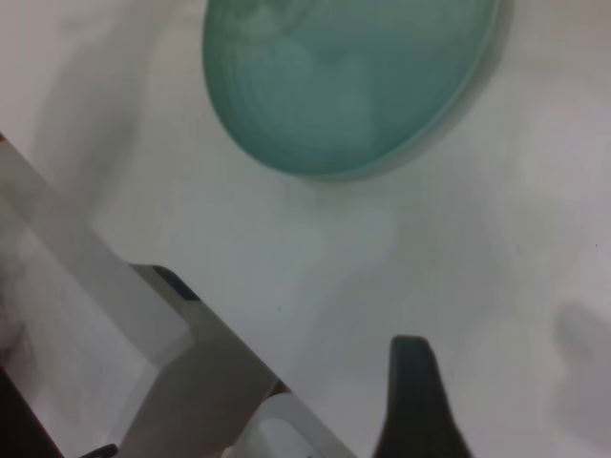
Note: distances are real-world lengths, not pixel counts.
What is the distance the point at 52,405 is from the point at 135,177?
755mm

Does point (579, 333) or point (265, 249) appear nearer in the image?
point (579, 333)

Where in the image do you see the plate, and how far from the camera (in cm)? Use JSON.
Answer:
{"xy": [344, 76], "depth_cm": 36.0}

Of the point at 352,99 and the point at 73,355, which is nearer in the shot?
the point at 352,99

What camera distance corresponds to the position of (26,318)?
3.653 ft

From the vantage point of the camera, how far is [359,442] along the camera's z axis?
1.096ft

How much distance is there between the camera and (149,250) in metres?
0.440

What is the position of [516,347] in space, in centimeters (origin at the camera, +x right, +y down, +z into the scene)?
(10.8, 5.7, 29.3)

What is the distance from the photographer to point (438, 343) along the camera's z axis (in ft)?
1.032

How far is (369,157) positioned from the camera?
1.114 feet

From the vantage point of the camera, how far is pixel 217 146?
16.24 inches

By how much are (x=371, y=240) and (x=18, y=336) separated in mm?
994

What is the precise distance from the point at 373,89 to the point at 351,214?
0.076 m

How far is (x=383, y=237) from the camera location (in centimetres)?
33.7

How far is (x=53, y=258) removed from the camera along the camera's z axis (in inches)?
42.24

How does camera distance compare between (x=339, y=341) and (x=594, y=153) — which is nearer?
(x=594, y=153)

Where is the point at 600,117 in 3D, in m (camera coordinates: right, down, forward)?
(0.144, -0.056, 0.282)

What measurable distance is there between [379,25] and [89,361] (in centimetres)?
83.9
